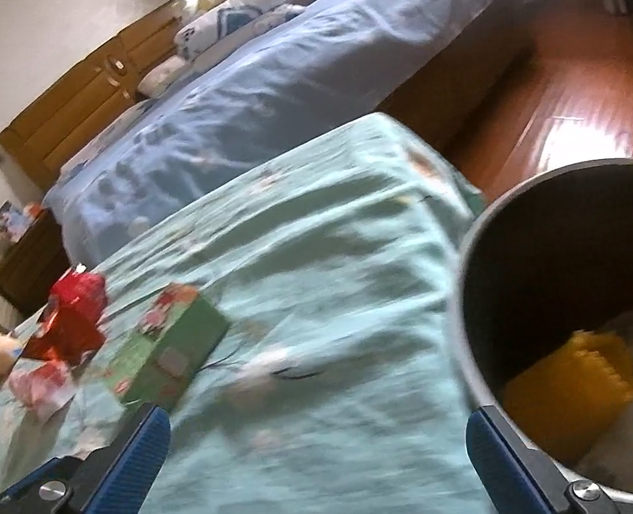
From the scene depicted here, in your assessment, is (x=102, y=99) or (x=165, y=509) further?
(x=102, y=99)

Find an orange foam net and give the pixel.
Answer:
[568,392]

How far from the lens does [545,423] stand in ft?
0.576

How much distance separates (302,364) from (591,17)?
2304 mm

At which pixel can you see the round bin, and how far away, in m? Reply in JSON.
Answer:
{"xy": [630, 331], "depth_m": 0.208}

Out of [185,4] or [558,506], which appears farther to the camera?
[185,4]

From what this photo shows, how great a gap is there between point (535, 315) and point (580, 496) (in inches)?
7.49

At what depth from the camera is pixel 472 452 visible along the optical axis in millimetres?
99

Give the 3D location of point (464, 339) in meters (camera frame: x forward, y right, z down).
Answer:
(0.161, 0.064, 0.034)

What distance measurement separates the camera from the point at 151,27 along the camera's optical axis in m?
2.257

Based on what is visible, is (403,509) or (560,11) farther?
(560,11)

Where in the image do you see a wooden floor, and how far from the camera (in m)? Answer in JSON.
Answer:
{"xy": [597, 112], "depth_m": 0.949}

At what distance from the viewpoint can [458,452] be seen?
12.5cm

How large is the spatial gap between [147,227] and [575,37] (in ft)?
6.207

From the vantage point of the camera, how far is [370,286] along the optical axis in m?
0.207

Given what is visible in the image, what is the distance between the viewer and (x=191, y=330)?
0.762 feet

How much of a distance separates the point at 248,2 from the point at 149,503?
190.6cm

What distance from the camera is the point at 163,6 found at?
2.271 metres

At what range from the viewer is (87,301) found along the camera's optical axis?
1.172ft

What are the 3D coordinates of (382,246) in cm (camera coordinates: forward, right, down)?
(22.3, 3.7, -0.6)
